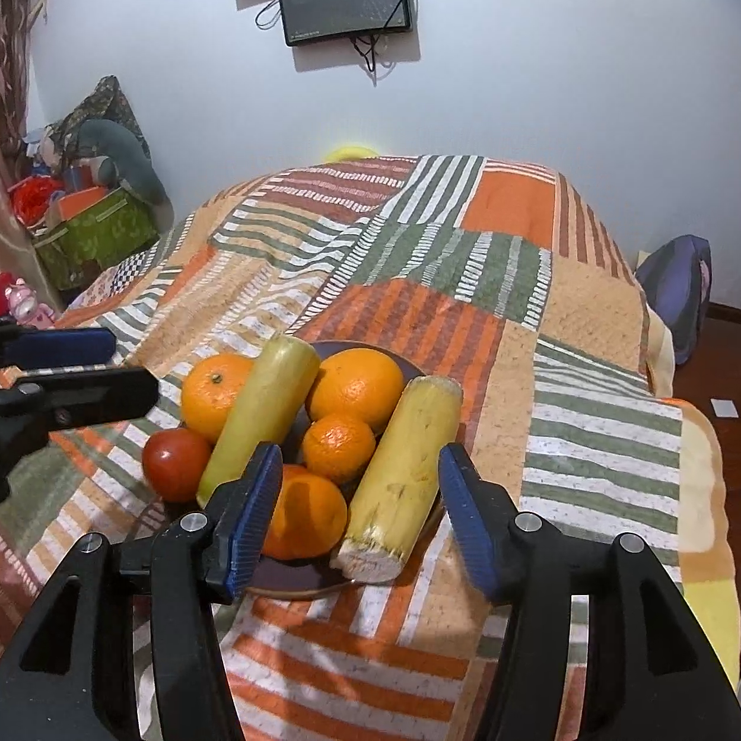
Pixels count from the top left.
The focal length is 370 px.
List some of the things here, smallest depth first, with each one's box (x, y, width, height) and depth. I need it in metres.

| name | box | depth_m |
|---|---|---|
| yellow sugarcane piece | [332, 376, 131, 207] | 0.148 |
| dark round plate | [249, 341, 194, 259] | 0.160 |
| orange fruit | [262, 473, 86, 88] | 0.161 |
| orange fruit | [301, 414, 75, 70] | 0.175 |
| red tomato | [142, 428, 69, 75] | 0.190 |
| yellow sugarcane piece | [197, 335, 123, 172] | 0.195 |
| orange fruit | [306, 348, 98, 86] | 0.208 |
| orange fruit | [182, 354, 71, 89] | 0.219 |
| green storage box | [33, 189, 125, 102] | 1.096 |

